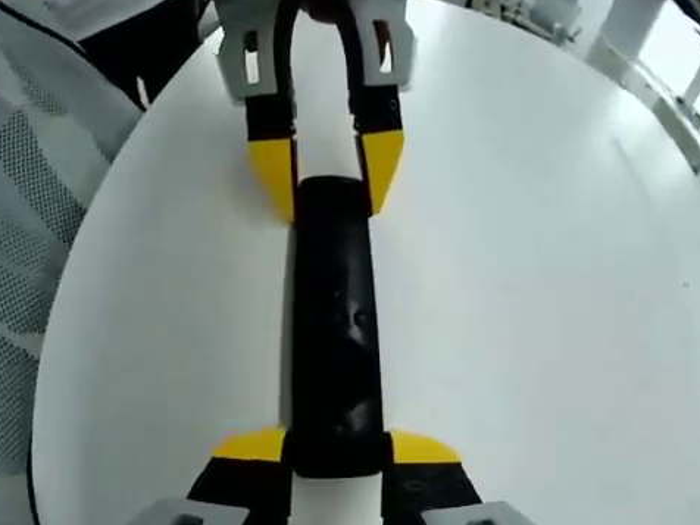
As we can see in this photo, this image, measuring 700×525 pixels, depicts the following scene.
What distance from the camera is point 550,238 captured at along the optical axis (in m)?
0.194

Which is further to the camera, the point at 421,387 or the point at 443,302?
the point at 443,302

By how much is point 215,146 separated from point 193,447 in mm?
194

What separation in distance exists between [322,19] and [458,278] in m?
0.167

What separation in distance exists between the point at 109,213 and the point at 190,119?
0.337 ft

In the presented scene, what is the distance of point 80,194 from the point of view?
17.0cm

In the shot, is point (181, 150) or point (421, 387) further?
point (181, 150)

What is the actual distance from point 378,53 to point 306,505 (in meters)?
0.214

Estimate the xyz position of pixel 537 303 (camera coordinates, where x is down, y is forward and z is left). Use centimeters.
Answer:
(2.4, 16.9, -11.8)

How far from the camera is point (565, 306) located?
17.0cm

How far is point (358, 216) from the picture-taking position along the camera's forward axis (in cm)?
16.6

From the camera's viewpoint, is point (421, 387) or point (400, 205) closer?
point (421, 387)

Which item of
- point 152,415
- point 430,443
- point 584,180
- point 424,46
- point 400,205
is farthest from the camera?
point 424,46

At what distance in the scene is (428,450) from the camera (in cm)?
8.3

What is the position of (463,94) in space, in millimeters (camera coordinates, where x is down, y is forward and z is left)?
(-172, 269, -117)

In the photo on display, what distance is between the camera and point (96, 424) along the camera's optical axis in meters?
0.107

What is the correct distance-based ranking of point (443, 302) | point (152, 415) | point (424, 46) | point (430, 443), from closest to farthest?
point (430, 443) → point (152, 415) → point (443, 302) → point (424, 46)

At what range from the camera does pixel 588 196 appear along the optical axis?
0.227m

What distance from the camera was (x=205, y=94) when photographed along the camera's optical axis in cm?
23.2

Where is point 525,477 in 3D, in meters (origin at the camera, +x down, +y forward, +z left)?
(0.115, 0.120, -0.098)

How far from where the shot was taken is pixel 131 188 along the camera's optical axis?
0.177 meters

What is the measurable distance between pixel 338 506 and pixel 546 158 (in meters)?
0.313

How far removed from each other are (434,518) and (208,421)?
4.45 inches
